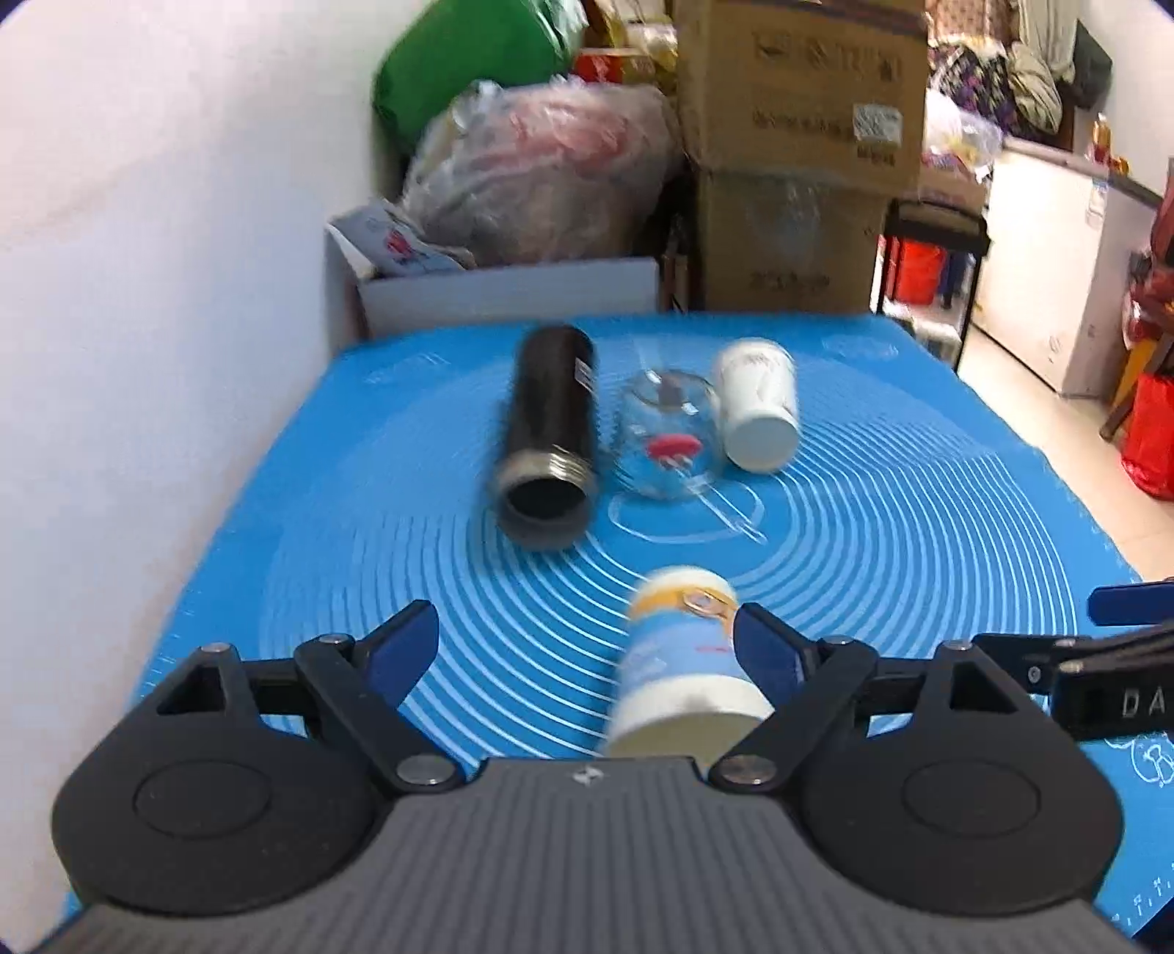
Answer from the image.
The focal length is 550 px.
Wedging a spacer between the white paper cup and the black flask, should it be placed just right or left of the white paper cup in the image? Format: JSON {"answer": "left"}
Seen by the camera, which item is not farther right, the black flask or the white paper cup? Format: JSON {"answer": "the black flask"}
